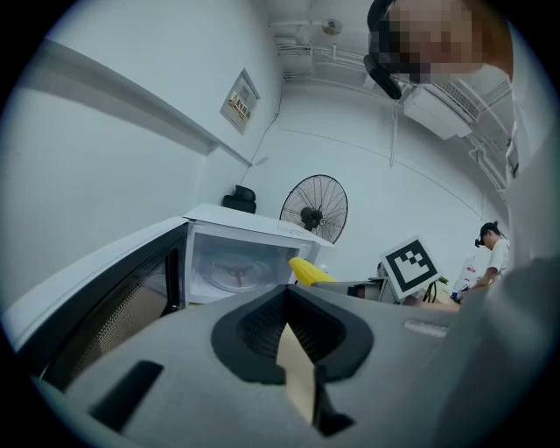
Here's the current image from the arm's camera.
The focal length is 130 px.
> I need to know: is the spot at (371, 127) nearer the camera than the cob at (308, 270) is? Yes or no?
no
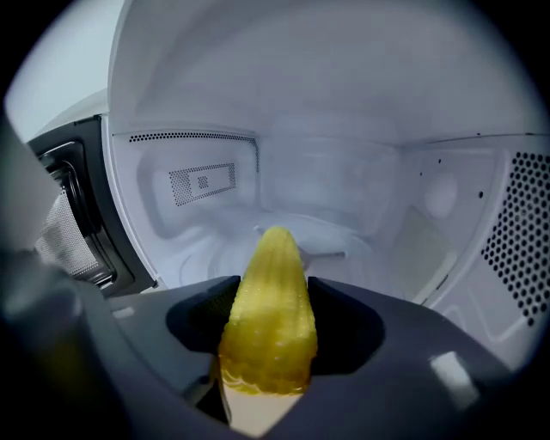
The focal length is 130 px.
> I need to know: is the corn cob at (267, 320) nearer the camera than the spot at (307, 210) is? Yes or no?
yes
